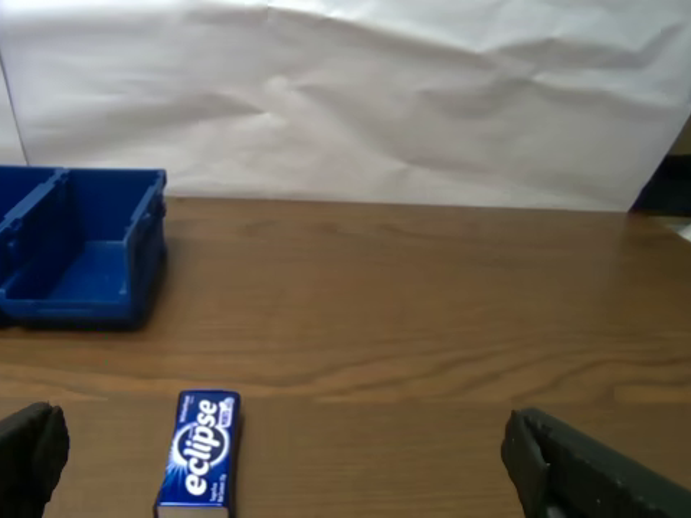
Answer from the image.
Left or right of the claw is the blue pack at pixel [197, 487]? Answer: left
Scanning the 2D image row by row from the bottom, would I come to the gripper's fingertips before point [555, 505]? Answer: no
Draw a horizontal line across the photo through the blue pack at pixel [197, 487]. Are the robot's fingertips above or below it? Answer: above
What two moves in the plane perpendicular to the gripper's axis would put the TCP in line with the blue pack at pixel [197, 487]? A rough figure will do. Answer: left: 5 centimeters, down: 14 centimeters
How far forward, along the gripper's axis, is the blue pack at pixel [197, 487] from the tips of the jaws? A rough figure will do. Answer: 8 centimeters
